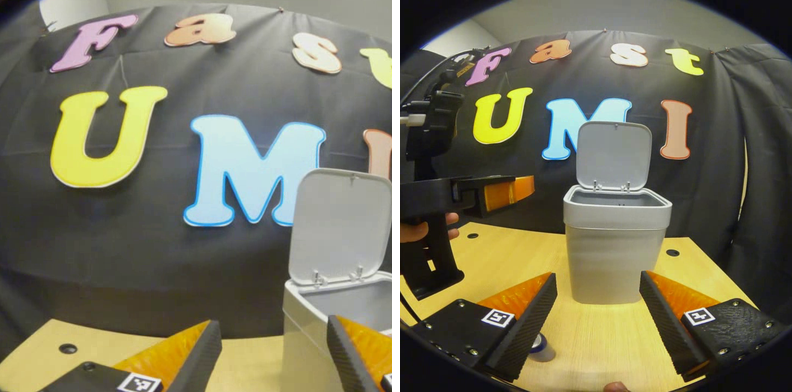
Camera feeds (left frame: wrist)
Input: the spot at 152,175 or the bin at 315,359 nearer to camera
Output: bin at 315,359
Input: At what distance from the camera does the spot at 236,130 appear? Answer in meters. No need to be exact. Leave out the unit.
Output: 0.63
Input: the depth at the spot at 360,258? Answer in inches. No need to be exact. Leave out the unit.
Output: 13
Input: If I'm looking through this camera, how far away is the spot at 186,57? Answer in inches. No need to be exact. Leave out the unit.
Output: 26
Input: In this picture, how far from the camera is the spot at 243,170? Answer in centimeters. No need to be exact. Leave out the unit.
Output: 62
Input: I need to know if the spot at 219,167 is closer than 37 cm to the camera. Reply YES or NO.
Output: NO
